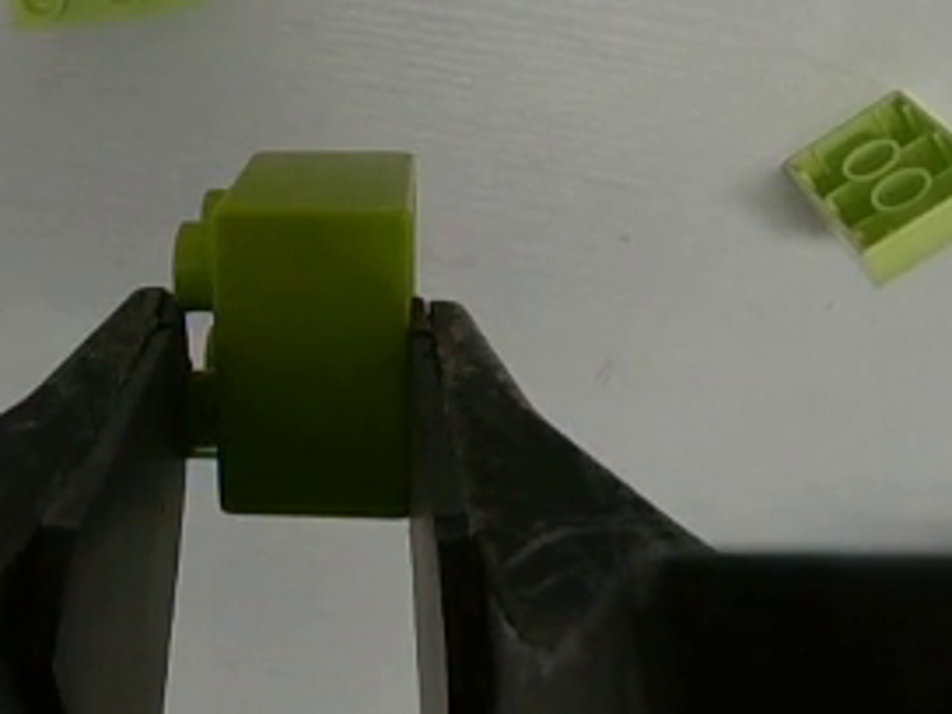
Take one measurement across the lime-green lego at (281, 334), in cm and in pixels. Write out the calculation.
Physical size ≈ 2.0 cm
Edge pixels: (208, 334), (411, 334)
Size in the image = 411 − 208 = 203 px
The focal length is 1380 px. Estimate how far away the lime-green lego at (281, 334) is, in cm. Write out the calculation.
Distance = focal length × physical size ÷ size in the image = 1380 × 2.0 ÷ 203 = 13.6 cm
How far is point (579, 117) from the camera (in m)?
0.317
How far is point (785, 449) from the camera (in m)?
0.358
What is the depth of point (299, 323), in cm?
13.6
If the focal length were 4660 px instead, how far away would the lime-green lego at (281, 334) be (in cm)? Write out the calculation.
Distance = focal length × physical size ÷ size in the image = 4660 × 2.0 ÷ 203 = 45.9 cm
